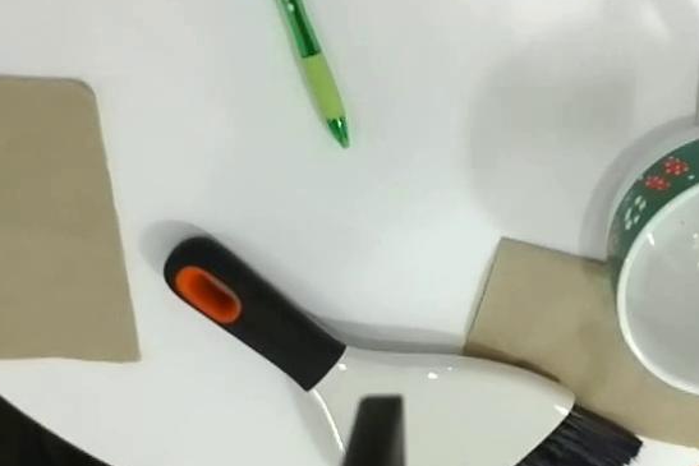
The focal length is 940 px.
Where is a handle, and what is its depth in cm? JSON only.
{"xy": [217, 285], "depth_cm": 48.3}
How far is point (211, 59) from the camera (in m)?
0.44
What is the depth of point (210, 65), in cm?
44.4
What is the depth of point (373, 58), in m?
0.44
